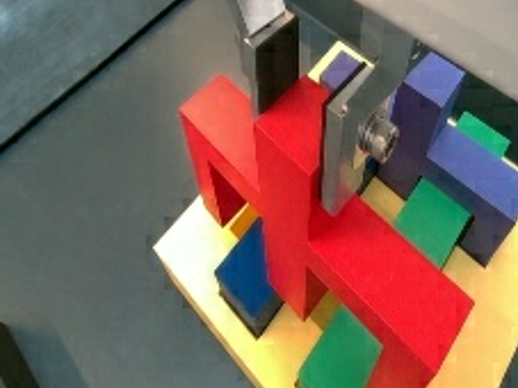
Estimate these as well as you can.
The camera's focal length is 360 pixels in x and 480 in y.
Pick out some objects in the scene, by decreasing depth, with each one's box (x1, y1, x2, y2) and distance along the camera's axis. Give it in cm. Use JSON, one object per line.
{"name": "purple block", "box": [319, 52, 363, 91], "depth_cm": 27.7}
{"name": "green block", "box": [456, 112, 511, 157], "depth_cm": 26.8}
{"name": "green block", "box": [395, 178, 470, 267], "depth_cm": 24.0}
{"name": "blue block", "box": [215, 219, 283, 338], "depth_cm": 22.9}
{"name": "purple block", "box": [379, 52, 463, 199], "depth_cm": 22.4}

